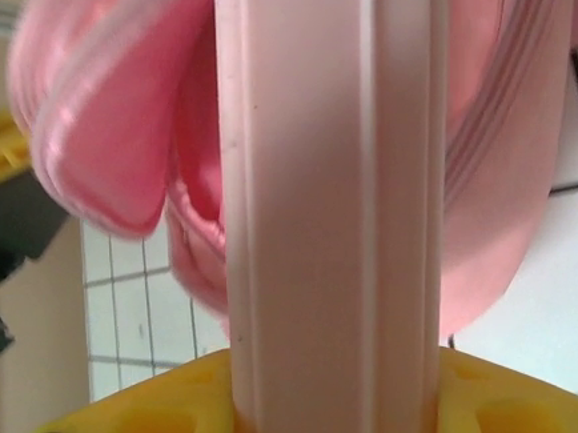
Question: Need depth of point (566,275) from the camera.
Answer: around 24.9 cm

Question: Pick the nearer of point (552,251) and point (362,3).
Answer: point (362,3)

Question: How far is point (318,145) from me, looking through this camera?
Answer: around 6.3 cm

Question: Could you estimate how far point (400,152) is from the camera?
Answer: around 6.2 cm

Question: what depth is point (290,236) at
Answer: around 6.4 cm

